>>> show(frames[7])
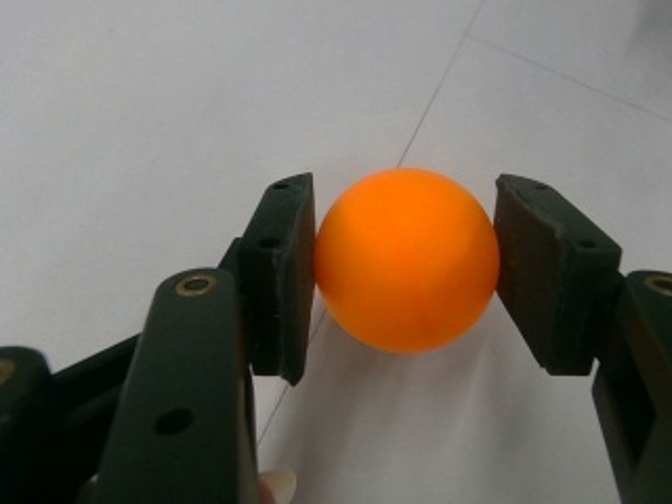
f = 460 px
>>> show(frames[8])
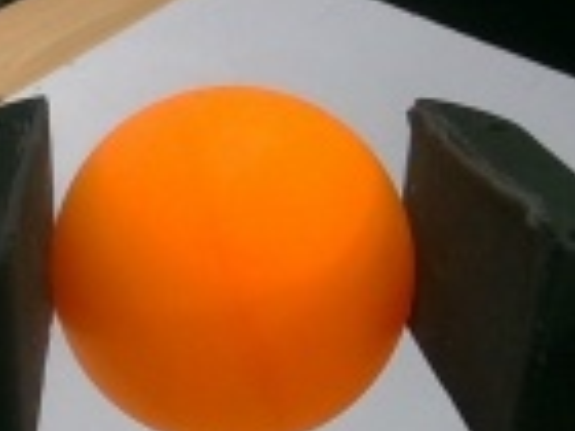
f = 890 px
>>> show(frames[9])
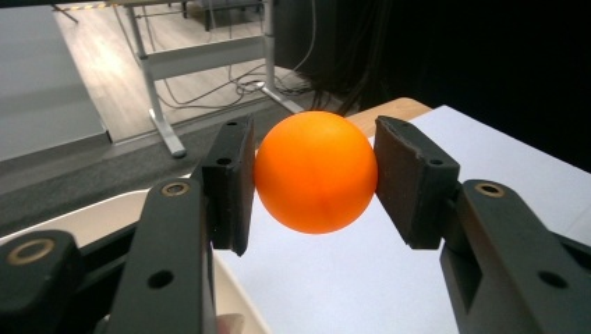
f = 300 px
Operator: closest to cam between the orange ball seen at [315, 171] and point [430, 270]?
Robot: orange ball seen at [315, 171]
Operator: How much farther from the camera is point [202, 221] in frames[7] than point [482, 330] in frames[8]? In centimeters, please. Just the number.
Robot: 4.1
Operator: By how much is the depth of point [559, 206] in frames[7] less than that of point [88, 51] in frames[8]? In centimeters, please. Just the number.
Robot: 43.4
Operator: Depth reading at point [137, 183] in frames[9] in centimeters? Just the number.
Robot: 142.0
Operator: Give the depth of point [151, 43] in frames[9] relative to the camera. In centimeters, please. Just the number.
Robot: 282.8
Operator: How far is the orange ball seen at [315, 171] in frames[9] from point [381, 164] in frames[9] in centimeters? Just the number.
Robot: 2.6
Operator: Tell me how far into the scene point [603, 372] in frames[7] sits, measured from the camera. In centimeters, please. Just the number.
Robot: 7.8
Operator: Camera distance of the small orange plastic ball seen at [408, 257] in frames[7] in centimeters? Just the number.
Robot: 8.7
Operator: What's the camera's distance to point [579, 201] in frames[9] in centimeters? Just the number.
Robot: 45.1
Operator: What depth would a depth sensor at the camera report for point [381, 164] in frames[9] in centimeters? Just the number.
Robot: 10.7
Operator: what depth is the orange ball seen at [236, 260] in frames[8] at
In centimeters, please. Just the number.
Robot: 9.3
